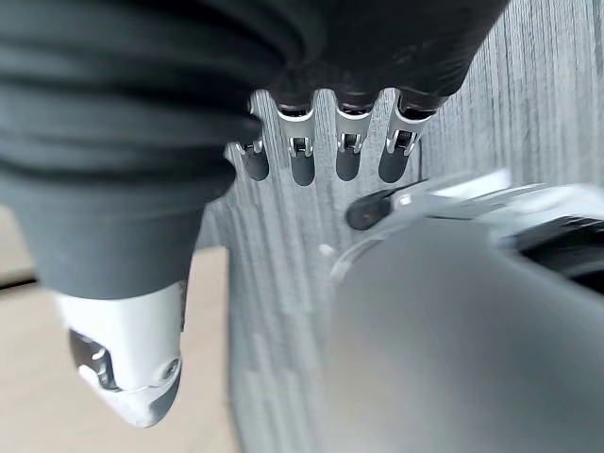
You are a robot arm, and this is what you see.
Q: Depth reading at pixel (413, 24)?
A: 6.2 cm
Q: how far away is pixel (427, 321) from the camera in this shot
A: 15.3 cm
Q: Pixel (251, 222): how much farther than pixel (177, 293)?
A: 60.3 cm
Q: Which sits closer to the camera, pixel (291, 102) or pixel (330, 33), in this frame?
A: pixel (330, 33)
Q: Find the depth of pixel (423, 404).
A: 12.5 cm
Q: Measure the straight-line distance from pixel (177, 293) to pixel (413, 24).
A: 7.8 cm
